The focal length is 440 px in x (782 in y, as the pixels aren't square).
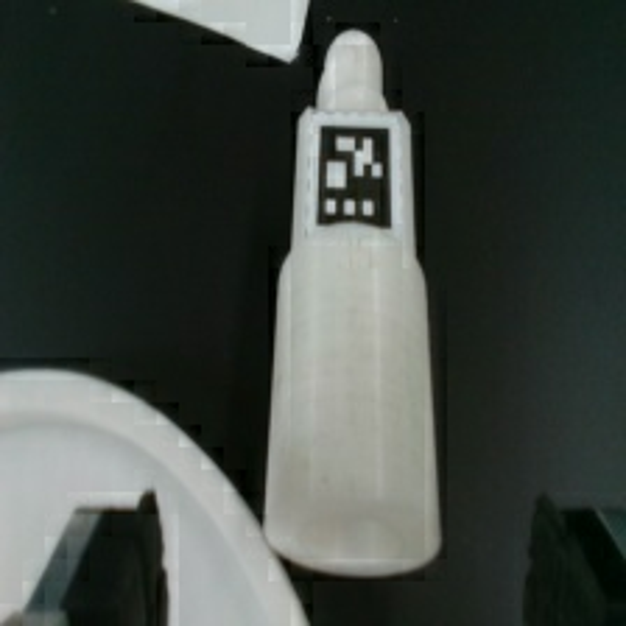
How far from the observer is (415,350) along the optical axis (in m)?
0.103

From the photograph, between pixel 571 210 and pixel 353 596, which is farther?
pixel 571 210

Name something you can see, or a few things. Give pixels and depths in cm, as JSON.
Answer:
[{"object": "leg", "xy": [359, 364], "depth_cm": 9.7}]

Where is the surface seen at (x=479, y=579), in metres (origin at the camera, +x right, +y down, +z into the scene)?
(0.047, 0.045, 0.130)

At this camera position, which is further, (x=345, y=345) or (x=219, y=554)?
(x=219, y=554)

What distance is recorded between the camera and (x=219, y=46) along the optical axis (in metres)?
0.169

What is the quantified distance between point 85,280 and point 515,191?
0.149 m

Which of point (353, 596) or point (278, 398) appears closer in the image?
point (278, 398)

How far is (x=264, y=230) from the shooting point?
6.03 inches

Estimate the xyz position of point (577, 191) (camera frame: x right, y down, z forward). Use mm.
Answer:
(90, -23, 153)

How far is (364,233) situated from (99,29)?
0.417ft

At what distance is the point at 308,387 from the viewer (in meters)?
0.098

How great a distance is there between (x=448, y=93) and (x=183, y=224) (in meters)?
0.099

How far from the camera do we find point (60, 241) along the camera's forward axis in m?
0.154

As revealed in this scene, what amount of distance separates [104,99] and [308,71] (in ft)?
0.250

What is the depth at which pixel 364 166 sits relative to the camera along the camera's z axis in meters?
0.116

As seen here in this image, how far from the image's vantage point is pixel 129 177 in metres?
0.159

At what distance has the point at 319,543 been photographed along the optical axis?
0.097 meters
